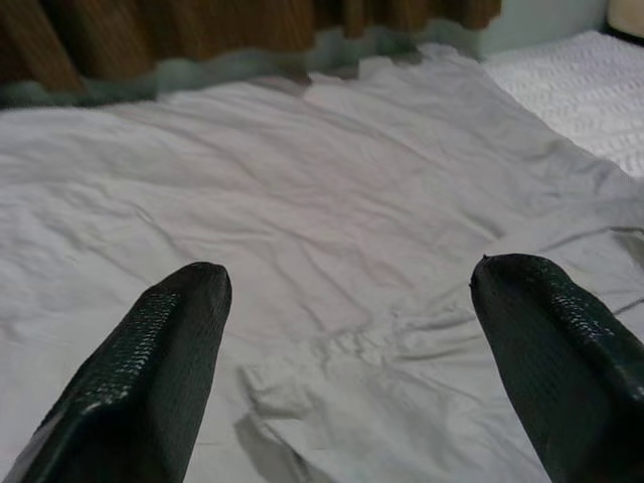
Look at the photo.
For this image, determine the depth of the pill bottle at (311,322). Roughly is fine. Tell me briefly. No pill bottle in view, so I can't say.
Between the surface at (189,286) and the rumpled grey blanket at (333,190), which is at greater depth? Tell me briefly. My answer is the rumpled grey blanket at (333,190).
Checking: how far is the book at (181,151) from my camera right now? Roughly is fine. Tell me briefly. This photo doesn't show any book.
